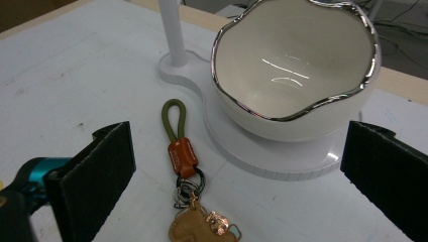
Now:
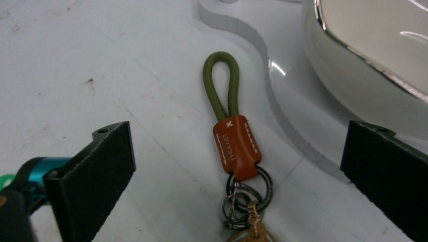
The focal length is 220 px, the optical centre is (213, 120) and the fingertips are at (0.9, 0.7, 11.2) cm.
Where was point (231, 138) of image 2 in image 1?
[178, 152]
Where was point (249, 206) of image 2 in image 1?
[190, 192]
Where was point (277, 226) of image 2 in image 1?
[209, 204]
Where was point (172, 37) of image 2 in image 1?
[140, 91]
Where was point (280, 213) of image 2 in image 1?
[211, 196]
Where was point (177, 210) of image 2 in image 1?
[144, 202]
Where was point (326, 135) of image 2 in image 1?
[238, 145]
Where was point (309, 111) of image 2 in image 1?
[228, 132]
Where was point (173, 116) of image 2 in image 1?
[141, 143]
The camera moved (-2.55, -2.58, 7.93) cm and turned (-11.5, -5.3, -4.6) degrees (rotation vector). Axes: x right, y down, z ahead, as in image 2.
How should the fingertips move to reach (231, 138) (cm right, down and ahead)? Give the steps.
In image 1: (178, 152)
Lens distortion: small
Corrected for the turn = (178, 152) rotated by (11.5, 5.3, 4.6) degrees = (198, 105)
Disparity in x = 198 − 231 = -33 px
Pixels from centre = 198 − 213 = -15 px
Depth = (focal length × move right − pixels from centre × move ahead) / disparity = (220 × (-2.55) − (-15) × 7.93) / (-33) = (-561 − (-118.95)) / (-33) = -442.05 / (-33) = 13.4 cm
Right of the camera = (x − centre x) × depth / focal length = (231 − 213) × 13.4 / 220 = 1.1 cm
Down from the camera = (y − centre y) × depth / focal length = (138 − 120) × 13.4 / 220 = 1.1 cm
Offset = (right, down, depth) − fingertips = (1.1, 1.1, 13.4) − (0.9, 0.7, 11.2) = (0.2, 0.4, 2.2) cm
Between the fingers? no
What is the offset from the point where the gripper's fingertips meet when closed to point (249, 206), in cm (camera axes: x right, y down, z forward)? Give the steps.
In image 1: (190, 192)
Lens distortion: small
Corrected for the turn = (190, 192) rotated by (11.5, 5.3, 4.6) degrees = (207, 144)
Disparity in y = 144 − 206 = -62 px
Pixels from centre = 144 − 120 = 24 px
Depth = (focal length × move down − pixels from centre × move ahead) / disparity = (220 × (-2.58) − 24 × 7.93) / (-62) = (-567.6 − 190.32) / (-62) = -757.92 / (-62) = 12.2 cm
Right of the camera = (x − centre x) × depth / focal length = (249 − 213) × 12.2 / 220 = 2.0 cm
Down from the camera = (y − centre y) × depth / focal length = (206 − 120) × 12.2 / 220 = 4.8 cm
Offset = (right, down, depth) − fingertips = (2.0, 4.8, 12.2) − (0.9, 0.7, 11.2) = (1.1, 4.1, 1.0) cm
Between the fingers? no
